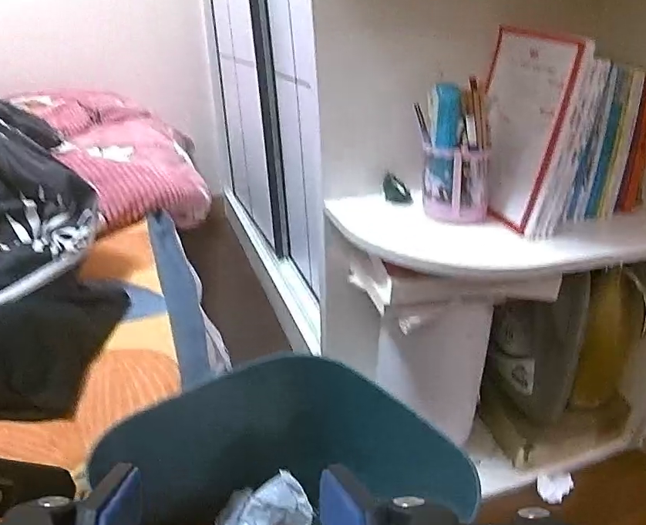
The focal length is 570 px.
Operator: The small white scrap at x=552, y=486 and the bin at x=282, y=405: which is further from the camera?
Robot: The small white scrap.
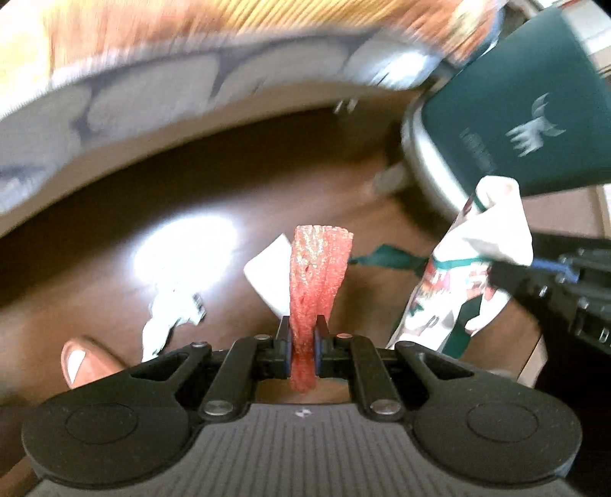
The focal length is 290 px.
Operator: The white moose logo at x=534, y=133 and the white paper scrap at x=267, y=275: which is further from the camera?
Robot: The white paper scrap.
